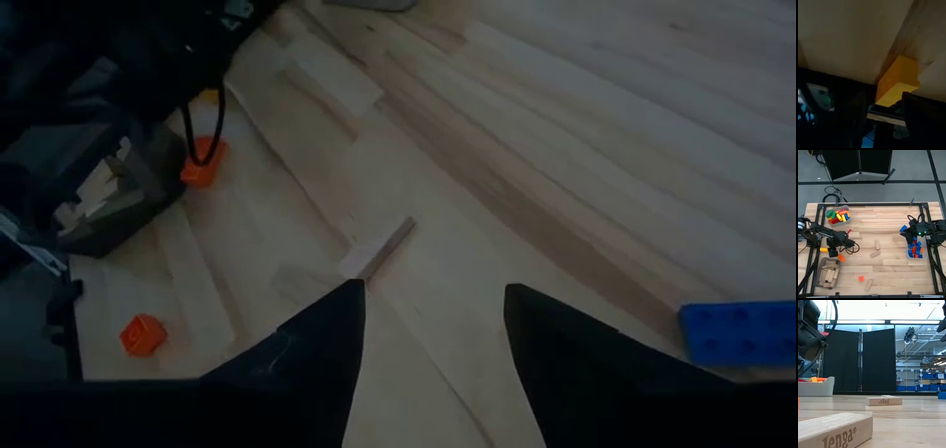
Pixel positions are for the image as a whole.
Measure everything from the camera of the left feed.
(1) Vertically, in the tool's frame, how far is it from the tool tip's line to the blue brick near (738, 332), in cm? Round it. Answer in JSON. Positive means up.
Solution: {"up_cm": -7}
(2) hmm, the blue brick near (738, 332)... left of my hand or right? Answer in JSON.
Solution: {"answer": "right"}
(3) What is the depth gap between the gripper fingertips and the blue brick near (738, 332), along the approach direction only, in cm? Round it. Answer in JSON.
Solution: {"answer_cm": 9}
